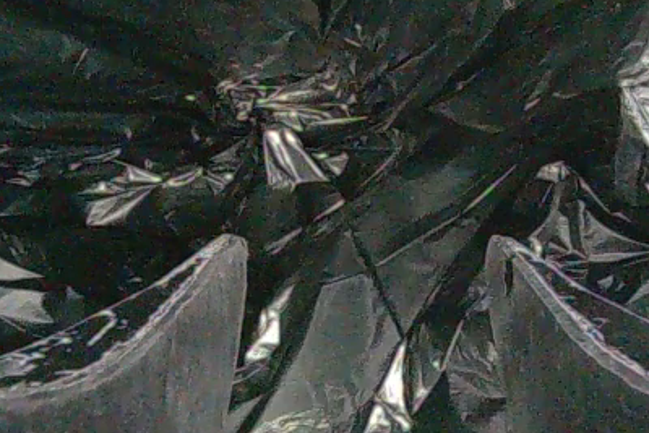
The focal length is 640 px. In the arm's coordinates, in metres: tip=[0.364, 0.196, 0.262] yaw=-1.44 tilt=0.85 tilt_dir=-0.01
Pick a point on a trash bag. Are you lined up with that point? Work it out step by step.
Trash bag: at (372, 26)
Going straight down, the gripper lands at: (327, 207)
Gap right in the image ≈ 0.013 m
Gap up in the image ≈ 0.067 m
Image right, in the arm's axes = (cos(yaw), sin(yaw)) = (cos(-1.44), sin(-1.44)) = (0.130, -0.991)
Image up, in the arm's axes = (-sin(yaw), cos(yaw)) = (0.991, 0.130)
Move = gap right · image right + gap up · image up = 0.013 · (0.130, -0.991) + 0.067 · (0.991, 0.130) = (0.068, -0.004) m
Target = tip + move = (0.364, 0.196) + (0.068, -0.004) = (0.432, 0.192) m
Length of the move = √(0.068² + (-0.004)²) = 0.068 m
Lined up (within 0.02 m)? 0.068 ≥ 0.02, so no
